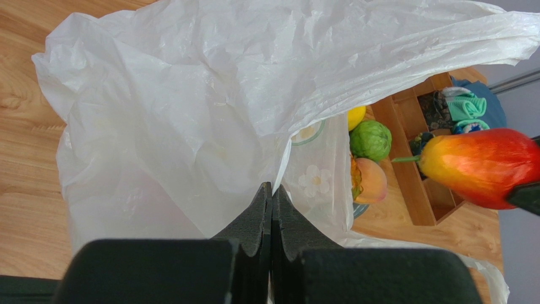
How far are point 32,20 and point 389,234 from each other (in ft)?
2.067

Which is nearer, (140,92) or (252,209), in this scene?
(252,209)

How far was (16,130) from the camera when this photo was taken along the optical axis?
0.952 feet

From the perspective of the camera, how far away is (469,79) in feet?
2.704

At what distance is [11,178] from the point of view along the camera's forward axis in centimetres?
28.0

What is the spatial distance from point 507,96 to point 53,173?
1.179 m

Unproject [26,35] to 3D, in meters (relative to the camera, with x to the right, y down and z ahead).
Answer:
(-0.283, -0.137, 0.311)

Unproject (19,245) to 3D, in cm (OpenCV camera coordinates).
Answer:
(-25.7, 9.1, 27.4)

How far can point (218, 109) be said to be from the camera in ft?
0.662

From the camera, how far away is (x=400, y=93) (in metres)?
0.602

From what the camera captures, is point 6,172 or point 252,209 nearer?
point 252,209

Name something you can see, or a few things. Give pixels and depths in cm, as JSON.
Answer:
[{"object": "plastic bag", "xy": [171, 108], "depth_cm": 20.9}]

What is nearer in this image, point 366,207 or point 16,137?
point 16,137

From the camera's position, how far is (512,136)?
0.189 meters

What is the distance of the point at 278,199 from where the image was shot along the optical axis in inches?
4.64

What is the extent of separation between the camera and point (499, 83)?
89.3 centimetres

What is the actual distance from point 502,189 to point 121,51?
29.7cm

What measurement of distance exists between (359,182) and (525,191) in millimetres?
215
